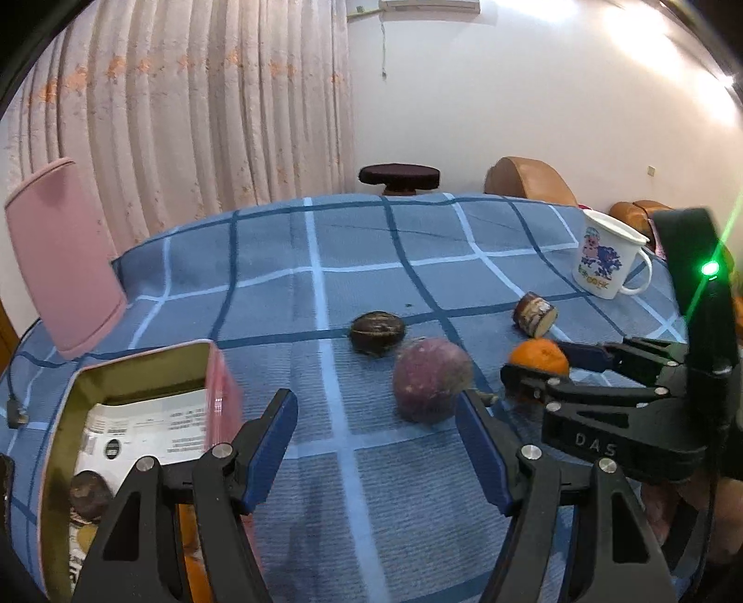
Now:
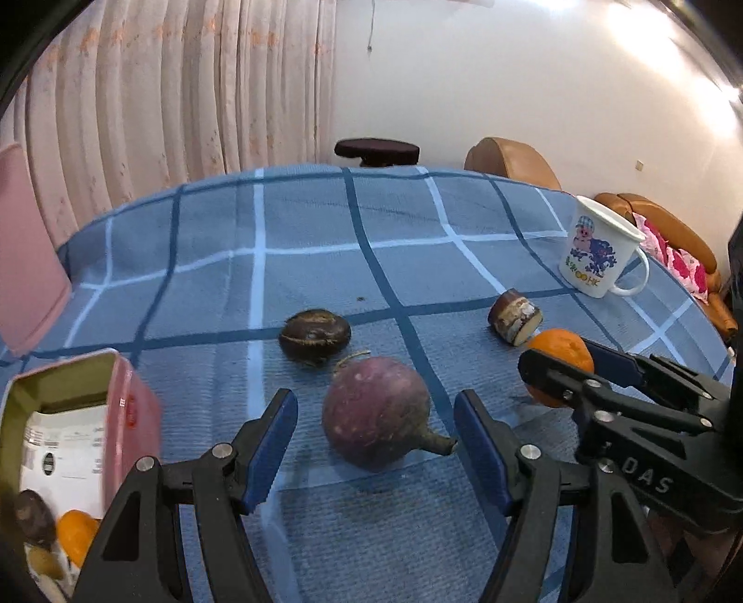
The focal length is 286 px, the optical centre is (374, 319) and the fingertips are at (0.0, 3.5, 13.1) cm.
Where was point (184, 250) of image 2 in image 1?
[244, 268]
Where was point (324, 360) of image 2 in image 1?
[386, 349]
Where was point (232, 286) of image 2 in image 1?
[296, 297]
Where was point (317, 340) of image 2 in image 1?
[383, 332]
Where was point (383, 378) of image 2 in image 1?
[440, 349]
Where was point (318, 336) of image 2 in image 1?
[382, 330]
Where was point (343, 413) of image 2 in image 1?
[412, 375]
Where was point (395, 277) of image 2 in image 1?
[434, 288]
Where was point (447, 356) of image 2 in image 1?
[481, 347]
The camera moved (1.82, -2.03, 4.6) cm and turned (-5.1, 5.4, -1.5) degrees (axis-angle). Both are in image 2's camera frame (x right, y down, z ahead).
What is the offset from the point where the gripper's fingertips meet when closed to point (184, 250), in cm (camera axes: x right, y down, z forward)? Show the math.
Match in image 1: (244, 268)
Lens distortion: too large to triangulate
Depth ≈ 24.9 cm
Right of the camera ≈ -20.2 cm
Down from the camera ≈ -7.4 cm
From the fingertips = (right, down, depth) - fingertips = (-20.2, -7.4, 24.9) - (0.0, 3.5, 13.1) = (-20.2, -10.9, 11.8) cm
Is that point where the fingertips would close? no
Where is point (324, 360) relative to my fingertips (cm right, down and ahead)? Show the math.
Match in image 1: (386, 349)
Lens distortion: small
Without the rotation = (386, 349) rotated by (5.1, -5.4, 1.5) degrees = (359, 323)
Disparity in y = 323 - 360 = -37 px
Pixels from centre = 323 - 319 = 4 px
Depth = (focal length · move down - pixels from centre · move ahead) / disparity = (286 · (-2.03) - 4 · 4.6) / (-37) = (-580.58 - 18.4) / (-37) = -598.98 / (-37) = 16.2 cm
Right of the camera = (x - centre x) · depth / focal length = (324 - 374) · 16.2 / 286 = -2.8 cm
Down from the camera = (y - centre y) · depth / focal length = (360 - 319) · 16.2 / 286 = 2.3 cm
From the fingertips = (right, down, depth) - fingertips = (-2.8, 2.3, 16.2) - (0.0, 3.5, 13.1) = (-2.8, -1.2, 3.1) cm
Is that point where the fingertips would close? no
